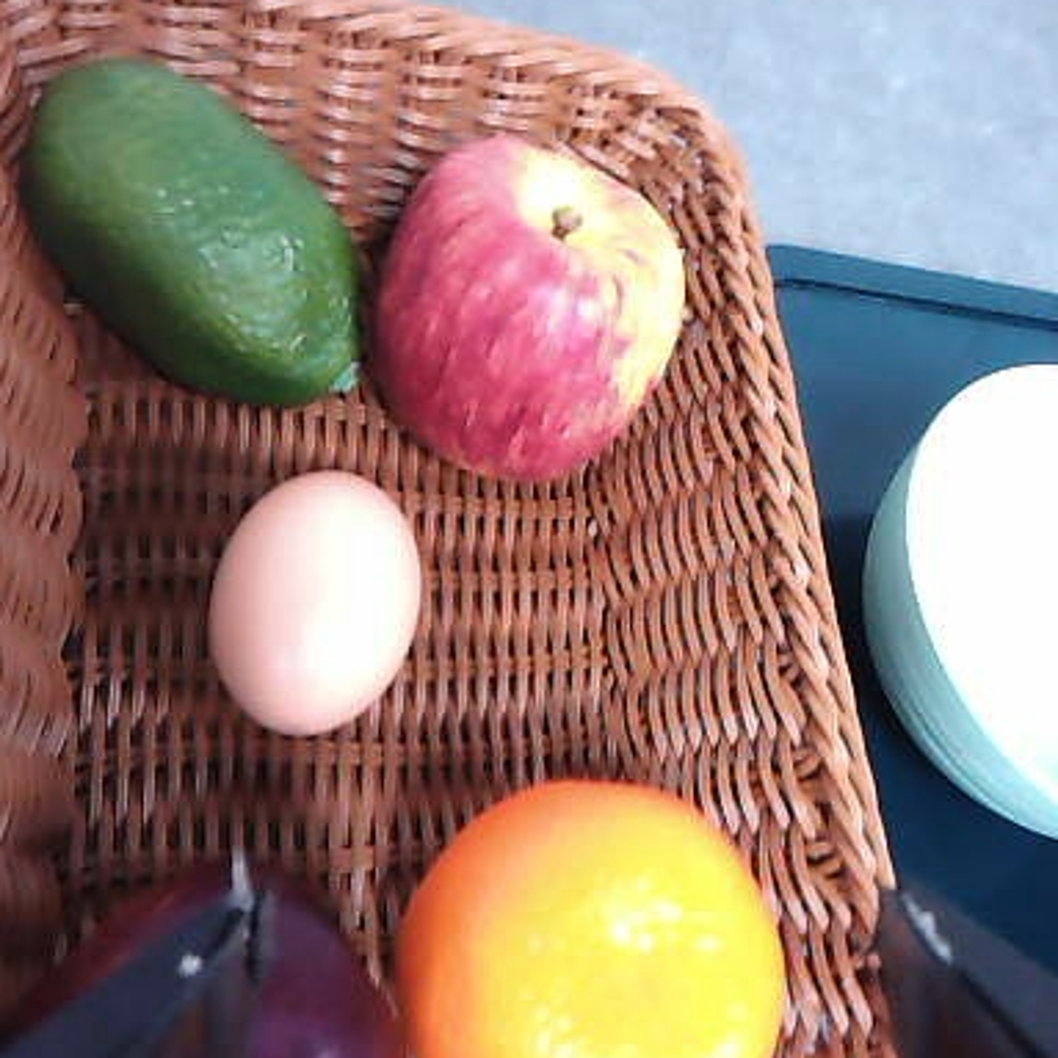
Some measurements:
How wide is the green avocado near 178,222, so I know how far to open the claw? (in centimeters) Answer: 5.4 cm.
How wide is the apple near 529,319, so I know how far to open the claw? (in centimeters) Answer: 6.7 cm.
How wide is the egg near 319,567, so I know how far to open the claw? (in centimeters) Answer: 4.3 cm.
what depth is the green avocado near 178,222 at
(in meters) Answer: 0.261 m.
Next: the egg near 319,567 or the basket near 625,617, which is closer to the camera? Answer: The egg.
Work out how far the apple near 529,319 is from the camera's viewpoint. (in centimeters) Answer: 26.9 cm.
